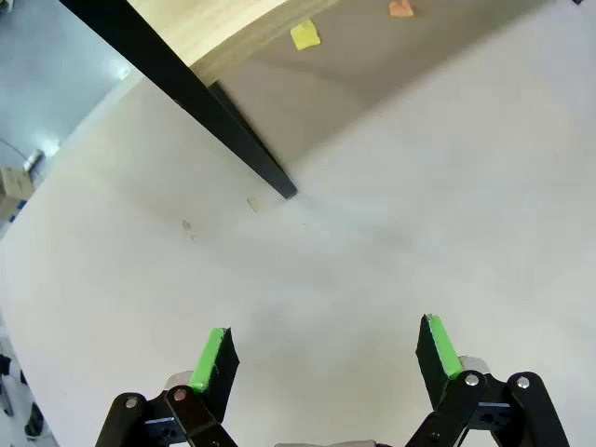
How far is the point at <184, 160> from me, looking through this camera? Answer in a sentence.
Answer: That's 280 mm.
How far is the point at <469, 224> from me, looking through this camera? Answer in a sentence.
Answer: That's 228 mm.
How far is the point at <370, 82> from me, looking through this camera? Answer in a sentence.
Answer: That's 258 mm.
